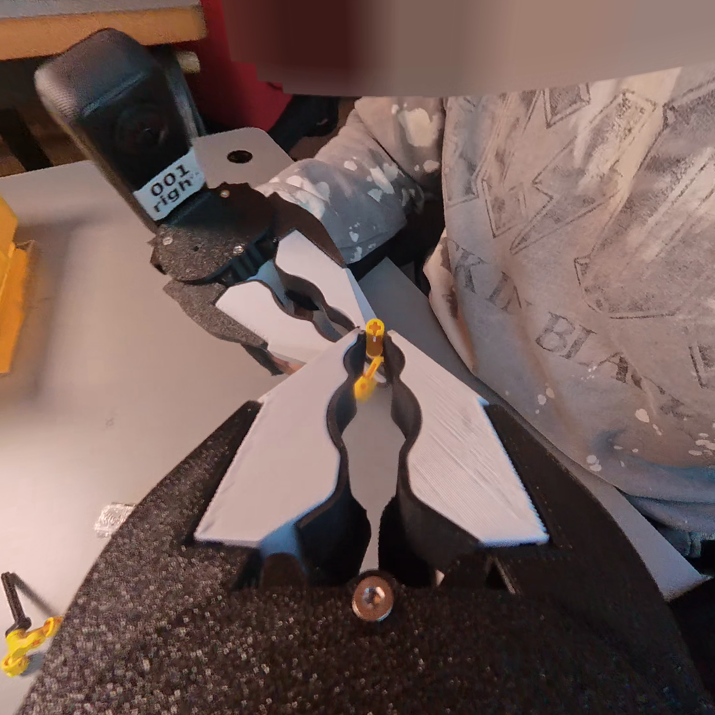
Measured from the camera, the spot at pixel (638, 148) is 0.185 m away.
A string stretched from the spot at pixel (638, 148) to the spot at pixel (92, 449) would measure 0.412 m.
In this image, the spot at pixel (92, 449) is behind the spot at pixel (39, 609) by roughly 0.059 m.
